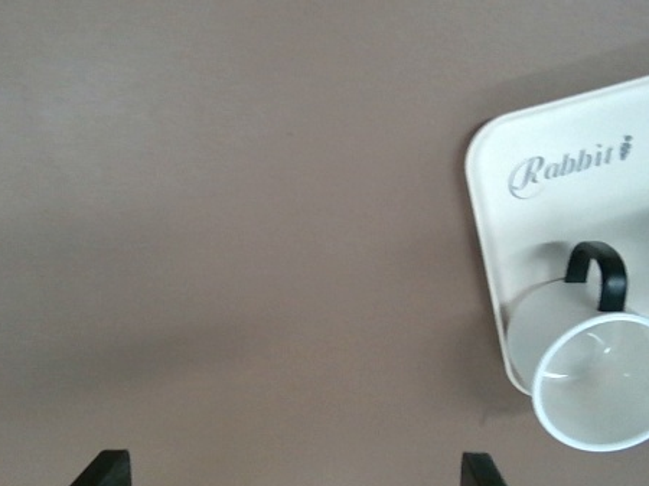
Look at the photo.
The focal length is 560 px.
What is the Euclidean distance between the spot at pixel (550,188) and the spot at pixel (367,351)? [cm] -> 18.1 centimetres
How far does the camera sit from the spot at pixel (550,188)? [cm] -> 39.4 centimetres
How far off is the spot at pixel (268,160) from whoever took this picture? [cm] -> 40.0 centimetres
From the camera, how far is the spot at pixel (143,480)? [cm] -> 47.3 centimetres
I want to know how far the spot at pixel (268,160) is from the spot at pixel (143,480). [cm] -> 29.8 centimetres
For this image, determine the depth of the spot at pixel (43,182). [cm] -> 41.1 centimetres
